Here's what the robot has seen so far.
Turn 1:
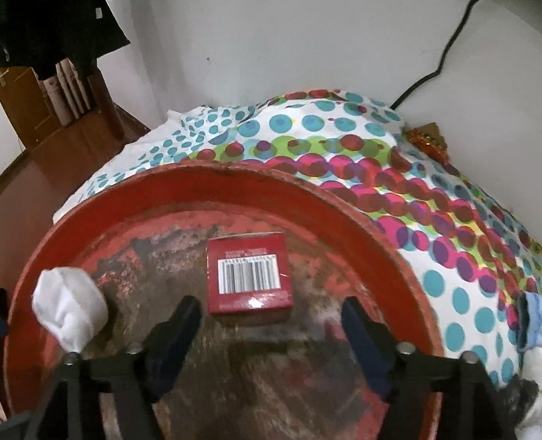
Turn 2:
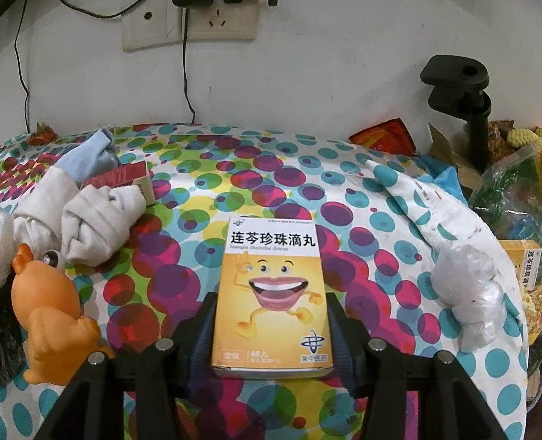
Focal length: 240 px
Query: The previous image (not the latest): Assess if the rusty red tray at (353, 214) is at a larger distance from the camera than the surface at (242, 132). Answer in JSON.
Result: {"answer": false}
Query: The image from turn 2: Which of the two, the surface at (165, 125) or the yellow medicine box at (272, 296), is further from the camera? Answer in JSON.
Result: {"answer": "surface at (165, 125)"}
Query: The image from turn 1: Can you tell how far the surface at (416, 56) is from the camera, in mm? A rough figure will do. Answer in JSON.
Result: {"answer_mm": 208}
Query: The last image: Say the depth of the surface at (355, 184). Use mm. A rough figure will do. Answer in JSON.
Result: {"answer_mm": 228}
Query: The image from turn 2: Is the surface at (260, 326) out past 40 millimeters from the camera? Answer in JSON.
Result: {"answer": true}
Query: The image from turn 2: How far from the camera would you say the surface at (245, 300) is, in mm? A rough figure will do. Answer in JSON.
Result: {"answer_mm": 106}
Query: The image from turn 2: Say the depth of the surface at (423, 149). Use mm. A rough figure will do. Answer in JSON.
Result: {"answer_mm": 290}
